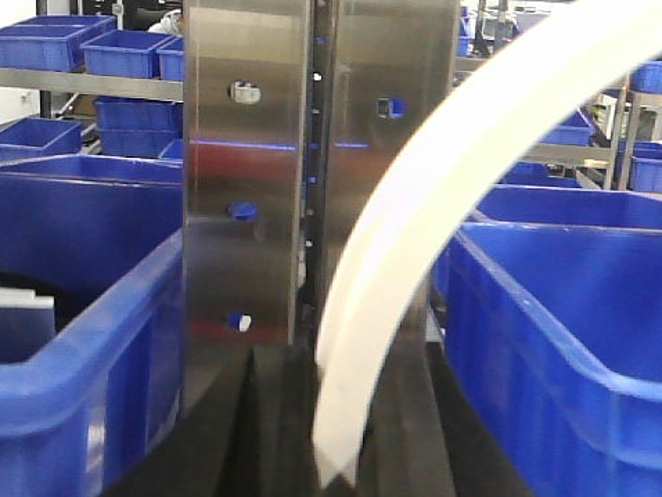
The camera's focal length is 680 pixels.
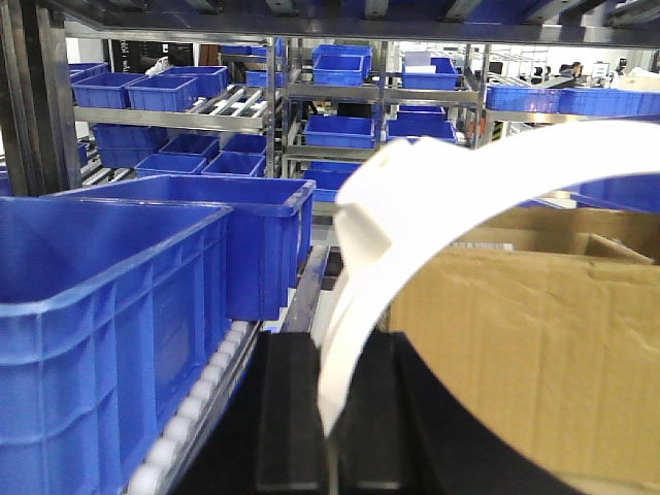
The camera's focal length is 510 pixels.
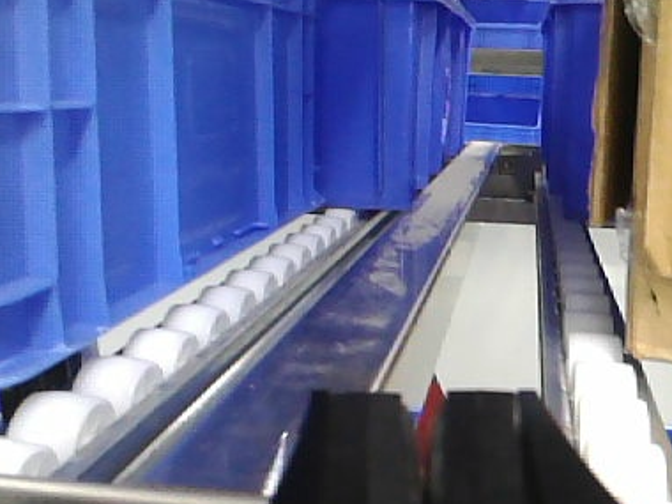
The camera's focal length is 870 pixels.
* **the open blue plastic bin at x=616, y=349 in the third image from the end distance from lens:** 0.68 meters
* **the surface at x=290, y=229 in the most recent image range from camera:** 0.59 meters
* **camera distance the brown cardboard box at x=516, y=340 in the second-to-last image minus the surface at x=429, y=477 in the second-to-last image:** 0.29 meters
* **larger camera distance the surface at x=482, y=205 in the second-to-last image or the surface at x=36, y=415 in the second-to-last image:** the surface at x=36, y=415 in the second-to-last image
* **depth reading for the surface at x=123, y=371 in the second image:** 0.37 meters
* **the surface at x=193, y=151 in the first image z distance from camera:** 0.25 meters
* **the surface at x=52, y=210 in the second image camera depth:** 0.67 meters
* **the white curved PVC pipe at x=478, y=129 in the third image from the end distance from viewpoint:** 0.09 meters
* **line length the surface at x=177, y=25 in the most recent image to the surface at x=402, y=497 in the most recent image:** 0.32 meters
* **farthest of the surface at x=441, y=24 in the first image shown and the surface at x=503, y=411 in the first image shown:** the surface at x=503, y=411 in the first image shown
